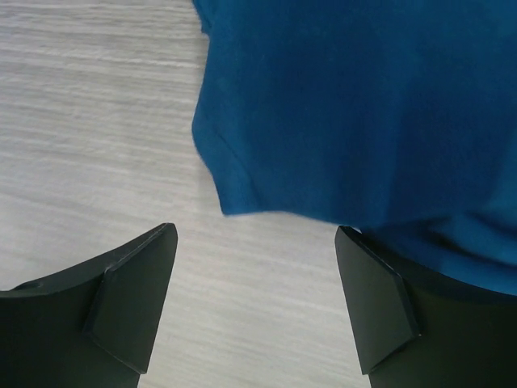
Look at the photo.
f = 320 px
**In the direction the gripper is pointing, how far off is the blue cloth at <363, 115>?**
1.9 cm

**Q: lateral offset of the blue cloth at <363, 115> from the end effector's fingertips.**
4.3 cm right

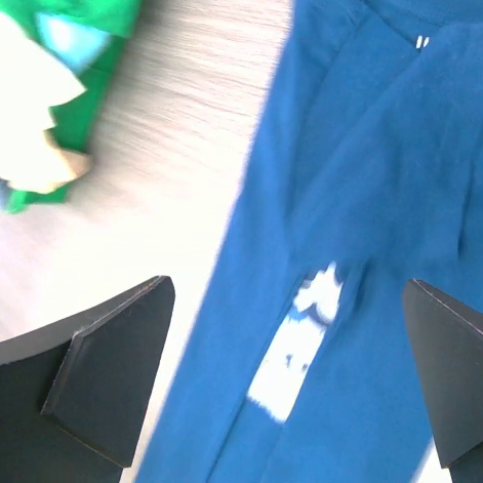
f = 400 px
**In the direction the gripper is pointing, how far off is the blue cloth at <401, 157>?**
14.4 cm

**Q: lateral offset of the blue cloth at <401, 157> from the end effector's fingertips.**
7.9 cm right

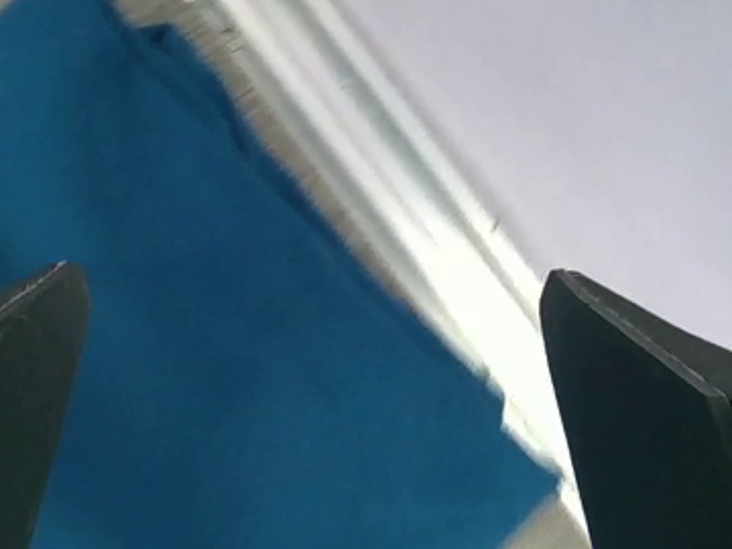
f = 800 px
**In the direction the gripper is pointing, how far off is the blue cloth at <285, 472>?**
0.6 cm

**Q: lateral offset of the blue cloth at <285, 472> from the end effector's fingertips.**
0.8 cm left

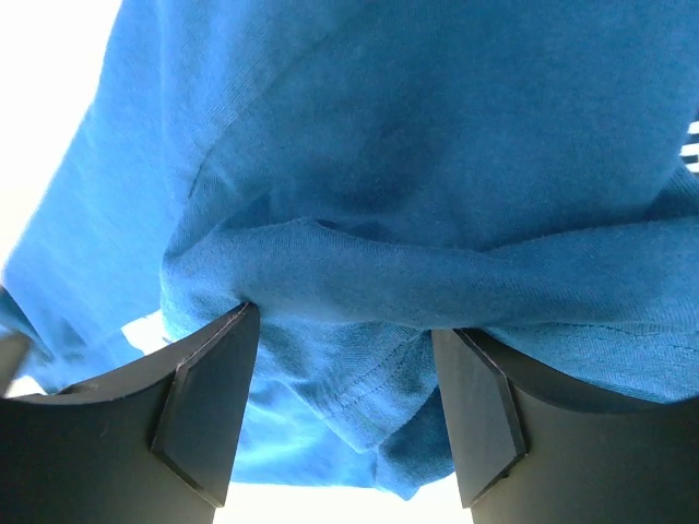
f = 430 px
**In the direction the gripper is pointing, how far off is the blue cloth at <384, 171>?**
1.9 cm

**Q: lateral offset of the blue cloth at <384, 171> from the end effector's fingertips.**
1.3 cm right

